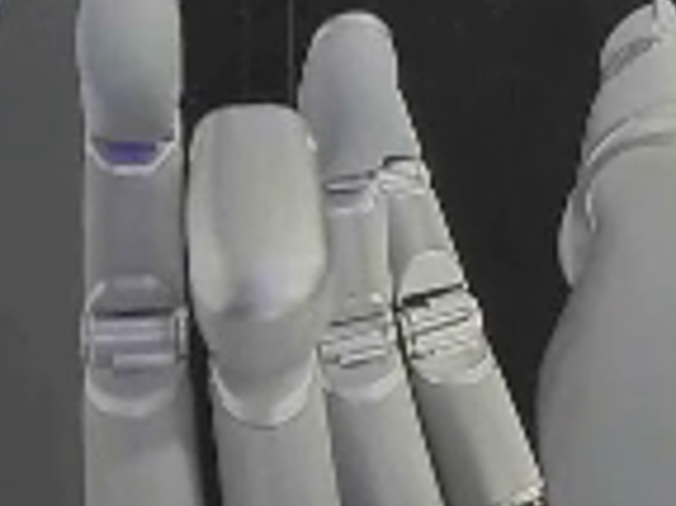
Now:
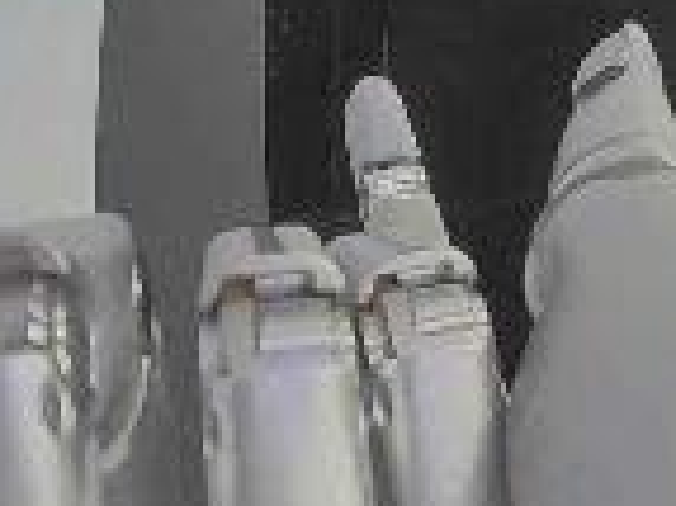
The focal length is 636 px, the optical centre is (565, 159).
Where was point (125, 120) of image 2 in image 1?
[5, 225]
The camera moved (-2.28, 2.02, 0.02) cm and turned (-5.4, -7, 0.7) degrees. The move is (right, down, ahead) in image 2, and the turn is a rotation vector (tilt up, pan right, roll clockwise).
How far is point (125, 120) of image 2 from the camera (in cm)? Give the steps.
Same point in image 1: (5, 225)
Lens distortion: too large to triangulate
Depth by eye ~ 27.2 cm
